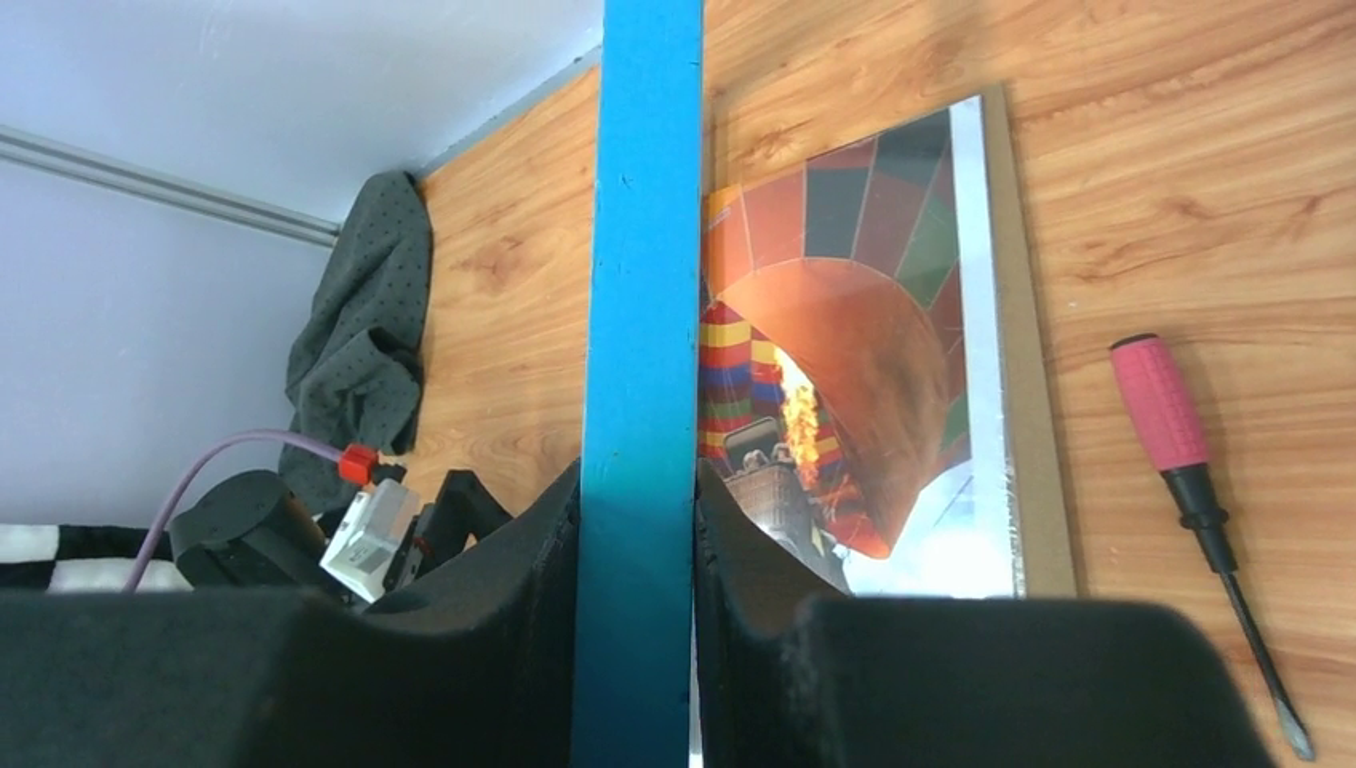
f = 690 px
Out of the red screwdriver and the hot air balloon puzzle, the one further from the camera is the hot air balloon puzzle.
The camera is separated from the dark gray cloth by 73.3 cm.
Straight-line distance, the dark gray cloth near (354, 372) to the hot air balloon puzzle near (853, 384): 56.1 cm.
